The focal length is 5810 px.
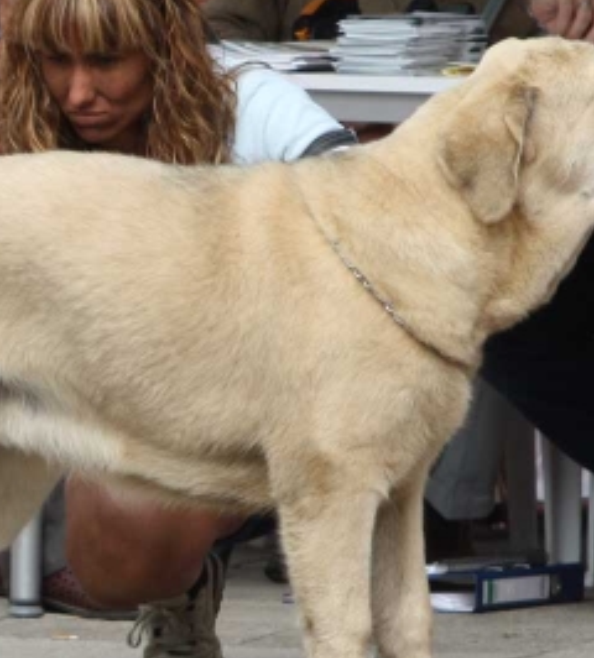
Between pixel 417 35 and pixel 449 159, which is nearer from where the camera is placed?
pixel 449 159

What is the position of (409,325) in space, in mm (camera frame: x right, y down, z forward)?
(179, -6, 9252)

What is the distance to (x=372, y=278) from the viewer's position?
928 centimetres

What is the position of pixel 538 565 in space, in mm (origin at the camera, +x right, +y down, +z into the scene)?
(522, 512, 12618)

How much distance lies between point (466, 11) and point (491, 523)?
1.89 m

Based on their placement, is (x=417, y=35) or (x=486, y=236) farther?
(x=417, y=35)

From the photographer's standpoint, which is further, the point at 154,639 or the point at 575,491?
the point at 575,491

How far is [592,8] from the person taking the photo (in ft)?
41.5

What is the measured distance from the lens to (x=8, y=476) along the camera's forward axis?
997cm

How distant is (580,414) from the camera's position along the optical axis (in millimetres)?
12706

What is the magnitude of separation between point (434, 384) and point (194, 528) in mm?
810

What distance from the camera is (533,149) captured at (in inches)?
369

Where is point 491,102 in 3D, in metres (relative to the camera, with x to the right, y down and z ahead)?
(0.31, -0.36, 9.30)

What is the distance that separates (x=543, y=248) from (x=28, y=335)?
0.85 m

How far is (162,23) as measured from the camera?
386 inches

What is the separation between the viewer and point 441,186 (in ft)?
30.7

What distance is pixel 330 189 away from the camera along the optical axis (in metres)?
9.42

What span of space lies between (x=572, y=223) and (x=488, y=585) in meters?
2.84

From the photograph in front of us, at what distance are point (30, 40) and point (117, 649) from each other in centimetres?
194

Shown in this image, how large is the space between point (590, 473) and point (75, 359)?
13.0 feet

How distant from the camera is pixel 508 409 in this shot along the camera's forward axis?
1344cm
